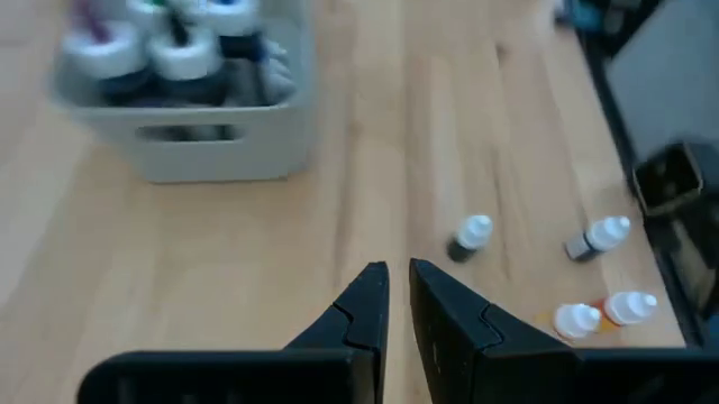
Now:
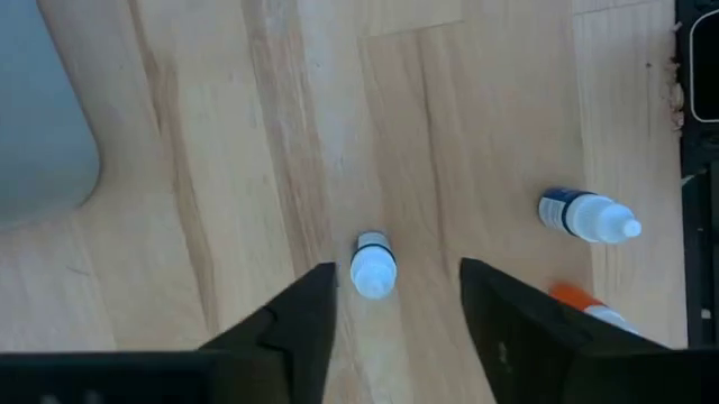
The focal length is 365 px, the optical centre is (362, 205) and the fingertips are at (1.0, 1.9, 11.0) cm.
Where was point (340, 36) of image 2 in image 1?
[451, 138]
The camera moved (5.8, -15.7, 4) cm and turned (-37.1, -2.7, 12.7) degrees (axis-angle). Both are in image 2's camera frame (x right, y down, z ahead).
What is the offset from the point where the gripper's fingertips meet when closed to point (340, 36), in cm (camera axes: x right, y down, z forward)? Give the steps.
Match in image 1: (451, 138)
Lens distortion: small
Corrected for the turn = (451, 138) rotated by (37.1, 2.7, -12.7) degrees = (457, -232)
Parallax in y = -232 - 36 = -268 px
Pixels from centre = -232 - 205 = -437 px
Depth = (focal length × move down - pixels from centre × move ahead) / parallax = (365 × (-15.7) - (-437) × 4) / (-268) = (-5730.5 - (-1748)) / (-268) = -3982.5 / (-268) = 14.9 cm
Right of the camera = (x - centre x) × depth / focal length = (340 - 362) × 14.9 / 365 = -0.9 cm
Down from the camera = (y - centre y) × depth / focal length = (36 - 205) × 14.9 / 365 = -6.9 cm
From the fingertips = (right, down, depth) - fingertips = (-0.9, -6.9, 14.9) - (1.0, 1.9, 11.0) = (-1.9, -8.8, 3.9) cm
Between the fingers? no
